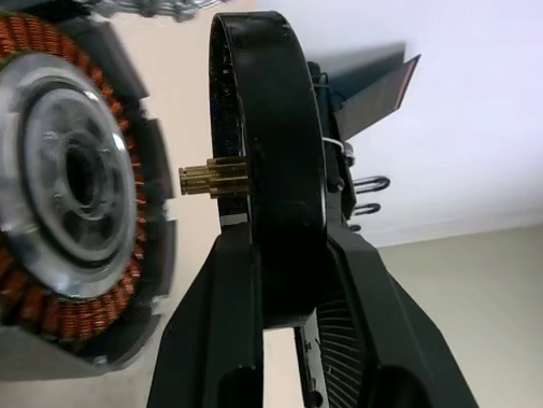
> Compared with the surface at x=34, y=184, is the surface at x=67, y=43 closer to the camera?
No.
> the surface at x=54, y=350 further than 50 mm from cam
Yes.
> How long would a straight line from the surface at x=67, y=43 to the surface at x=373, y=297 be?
99 mm.
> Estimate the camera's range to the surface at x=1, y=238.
73 mm.
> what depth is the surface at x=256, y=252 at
76 mm.
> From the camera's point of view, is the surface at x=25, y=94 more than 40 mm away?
Yes.
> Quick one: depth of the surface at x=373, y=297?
67 mm.
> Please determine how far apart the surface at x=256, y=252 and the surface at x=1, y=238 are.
46 mm.
